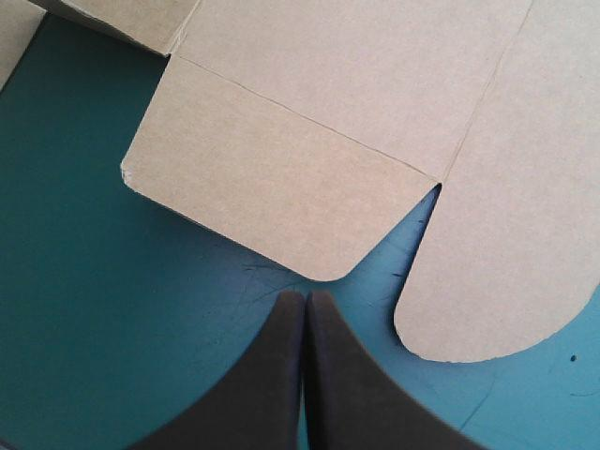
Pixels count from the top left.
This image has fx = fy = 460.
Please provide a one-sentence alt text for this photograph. Brown cardboard with creases and flaps lies on a teal surface, with a dark gripper at the bottom edge.
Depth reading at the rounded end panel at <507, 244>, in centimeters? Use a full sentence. The rounded end panel at <507, 244> lies at roughly 26.7 centimetres from the camera.
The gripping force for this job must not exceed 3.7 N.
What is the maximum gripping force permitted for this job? The maximum permitted gripping force is 3.7 N.
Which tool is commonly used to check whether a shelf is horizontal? A spirit level.
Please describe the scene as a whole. An opened-out piece of brown cardboard, with fold lines and rounded flaps, lies across the upper and right parts of the view. Beneath it is a teal surface with a few dark marks. The dark jaws of a gripper reach in from the bottom edge.
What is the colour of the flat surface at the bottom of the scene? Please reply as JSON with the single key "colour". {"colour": "teal"}
